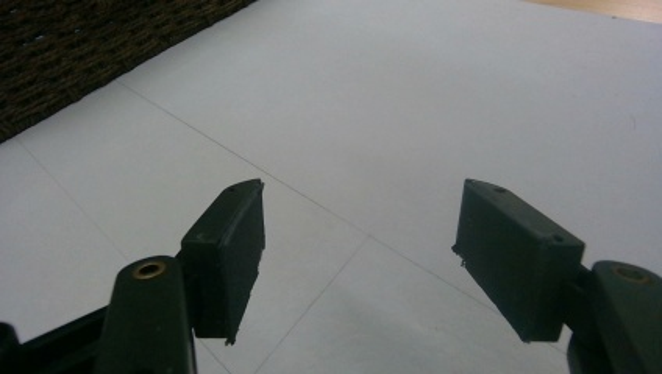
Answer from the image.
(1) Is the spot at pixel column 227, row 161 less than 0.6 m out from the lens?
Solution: yep
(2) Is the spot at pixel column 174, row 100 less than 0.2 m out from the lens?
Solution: nope
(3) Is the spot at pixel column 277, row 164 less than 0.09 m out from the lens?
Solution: nope
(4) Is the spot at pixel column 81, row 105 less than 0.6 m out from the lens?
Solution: yep
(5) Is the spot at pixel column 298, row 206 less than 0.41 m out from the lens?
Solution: yep
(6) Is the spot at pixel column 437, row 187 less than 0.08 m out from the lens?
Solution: nope
